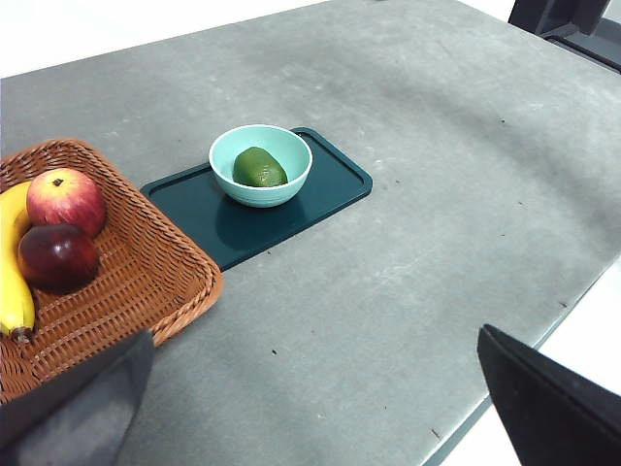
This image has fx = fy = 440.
<question>Check whether the width of the dark-green avocado is under 10 cm. True or false?</question>
<answer>True.</answer>
